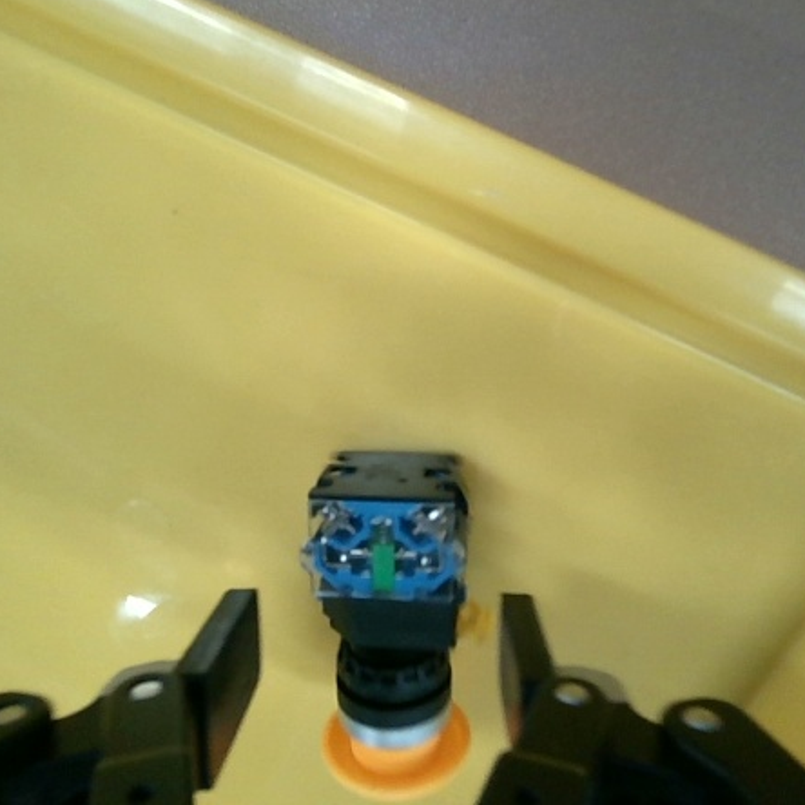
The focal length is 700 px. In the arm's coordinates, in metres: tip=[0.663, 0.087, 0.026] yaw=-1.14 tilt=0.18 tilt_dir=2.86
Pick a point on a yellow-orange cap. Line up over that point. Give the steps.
Yellow-orange cap: pixel (407, 773)
Spot straight below the gripper: (382, 628)
Offset right in the image ≈ 0.004 m
Offset up in the image ≈ -0.041 m
Image right, in the arm's axes = (cos(yaw), sin(yaw)) = (cos(-1.14), sin(-1.14)) = (0.418, -0.909)
Image up, in the arm's axes = (-sin(yaw), cos(yaw)) = (0.909, 0.418)
Move = offset right × image right + offset up × image up = 0.004 × (0.418, -0.909) + (-0.041) × (0.909, 0.418) = (-0.036, -0.021) m
Target = tip + move = (0.663, 0.087) + (-0.036, -0.021) = (0.627, 0.066) m
Distance to move = √((-0.036)² + (-0.021)²) = 0.042 m
Lined up to begin with (within 0.02 m)? 0.042 ≥ 0.02, so no
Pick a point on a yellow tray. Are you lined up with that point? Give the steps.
Yellow tray: pixel (167, 260)
Spot straight below the gripper: (382, 628)
Offset right in the image ≈ -0.055 m
Offset up in the image ≈ 0.084 m
Image right, in the arm's axes = (cos(yaw), sin(yaw)) = (cos(-1.14), sin(-1.14)) = (0.418, -0.909)
Image up, in the arm's axes = (-sin(yaw), cos(yaw)) = (0.909, 0.418)
Move = offset right × image right + offset up × image up = -0.055 × (0.418, -0.909) + 0.084 × (0.909, 0.418) = (0.053, 0.085) m
Target = tip + move = (0.663, 0.087) + (0.053, 0.085) = (0.716, 0.172) m
Distance to move = √(0.053² + 0.085²) = 0.100 m
Lined up (within 0.02 m)? 0.100 ≥ 0.02, so no
